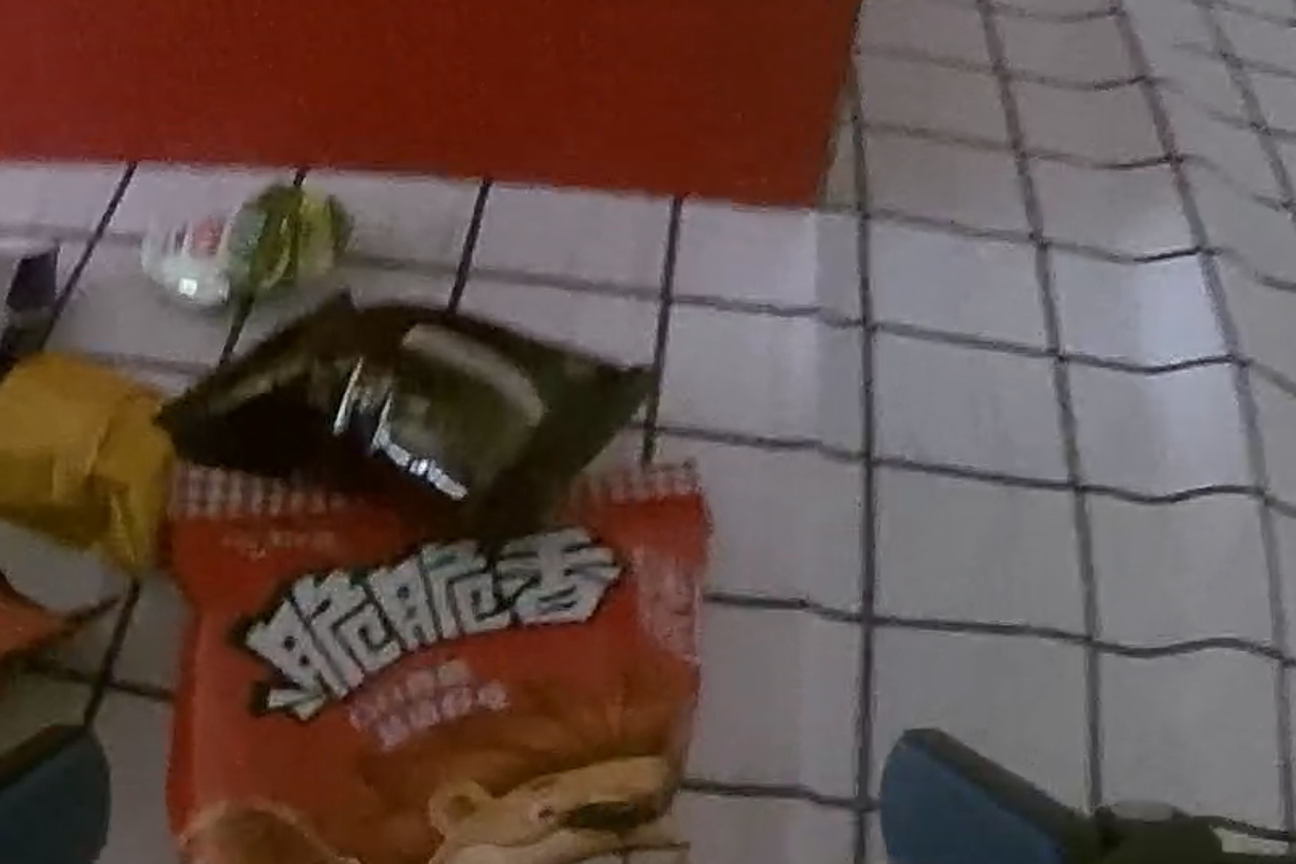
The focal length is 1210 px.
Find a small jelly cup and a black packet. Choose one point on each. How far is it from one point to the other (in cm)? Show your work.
Small jelly cup: at (253, 242), depth ≈ 26.1 cm
Black packet: at (415, 395), depth ≈ 21.0 cm
Offset in the image plane ≈ 5.4 cm
Depth offset = 26.1 - 21.0 = 5.1 cm
Straight-line distance = √(offset in the image plane² + depth offset²) = √(5.4² + 5.1²) = 7.4 cm
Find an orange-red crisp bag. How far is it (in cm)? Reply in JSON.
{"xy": [463, 734], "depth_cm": 17.7}
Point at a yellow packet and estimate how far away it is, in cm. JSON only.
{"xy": [68, 460], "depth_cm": 21.8}
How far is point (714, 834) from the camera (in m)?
0.197
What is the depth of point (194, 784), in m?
0.172
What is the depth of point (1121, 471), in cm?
23.8
